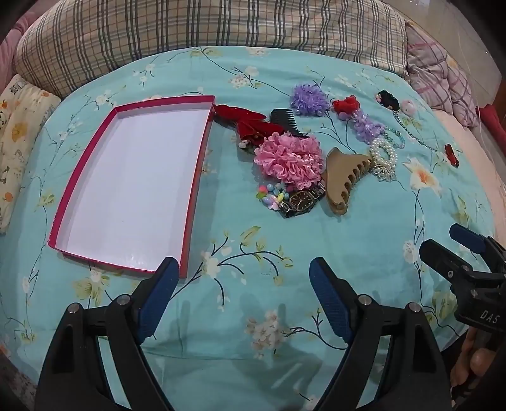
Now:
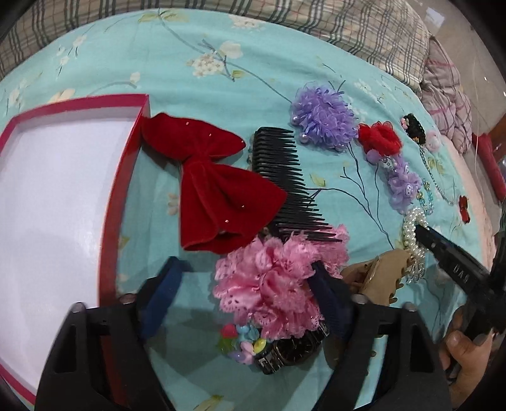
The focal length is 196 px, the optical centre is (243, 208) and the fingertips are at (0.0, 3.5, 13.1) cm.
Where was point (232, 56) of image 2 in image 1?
[253, 75]
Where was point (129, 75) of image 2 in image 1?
[196, 88]
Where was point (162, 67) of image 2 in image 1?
[214, 83]
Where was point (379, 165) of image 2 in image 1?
[348, 121]
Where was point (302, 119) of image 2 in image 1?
[295, 102]
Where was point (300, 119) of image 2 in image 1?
[294, 102]
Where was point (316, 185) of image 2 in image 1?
[305, 131]
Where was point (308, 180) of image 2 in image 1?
[301, 129]
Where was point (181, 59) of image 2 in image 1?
[224, 79]
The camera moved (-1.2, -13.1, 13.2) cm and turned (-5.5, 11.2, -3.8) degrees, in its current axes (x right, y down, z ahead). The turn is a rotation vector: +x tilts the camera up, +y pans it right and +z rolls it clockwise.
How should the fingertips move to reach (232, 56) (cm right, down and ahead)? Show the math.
Match in image 1: (253, 75)
Lens distortion: too large to triangulate
Estimated depth ≈ 19.1 cm
Right of the camera ≈ -1.5 cm
Down from the camera ≈ -18.9 cm
Offset = (right, down, depth) - fingertips = (-1.5, -18.9, 19.1) - (0.0, 3.5, 13.1) = (-1.5, -22.4, 6.0) cm
Is that point where the fingertips would close? no
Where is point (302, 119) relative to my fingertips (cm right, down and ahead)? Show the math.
Match in image 1: (295, 102)
Lens distortion: too large to triangulate
Estimated depth ≈ 18.0 cm
Right of the camera ≈ 6.0 cm
Down from the camera ≈ -9.2 cm
Offset = (right, down, depth) - fingertips = (6.0, -9.2, 18.0) - (0.0, 3.5, 13.1) = (6.0, -12.7, 4.9) cm
Is that point where the fingertips would close? no
